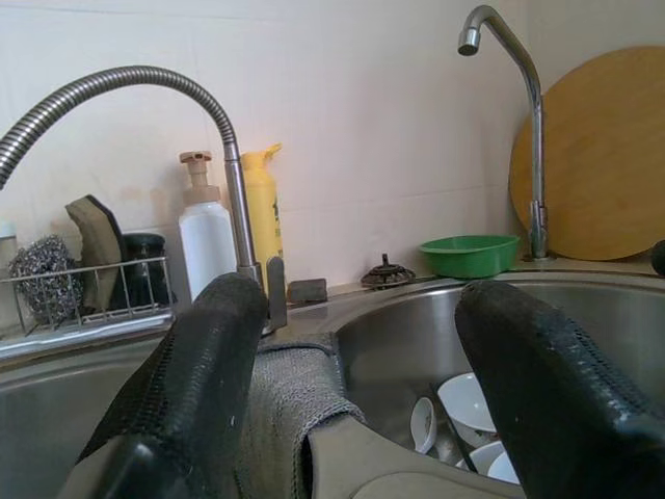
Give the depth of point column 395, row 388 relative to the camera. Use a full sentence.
The distance between the lens and point column 395, row 388 is 20.0 inches.
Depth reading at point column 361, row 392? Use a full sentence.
Looking through the camera, point column 361, row 392 is about 18.3 inches away.
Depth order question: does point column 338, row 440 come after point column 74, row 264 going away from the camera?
No
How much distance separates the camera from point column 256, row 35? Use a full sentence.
Looking through the camera, point column 256, row 35 is about 20.9 inches away.
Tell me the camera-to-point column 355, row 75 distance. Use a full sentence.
The distance between the lens and point column 355, row 75 is 23.4 inches.
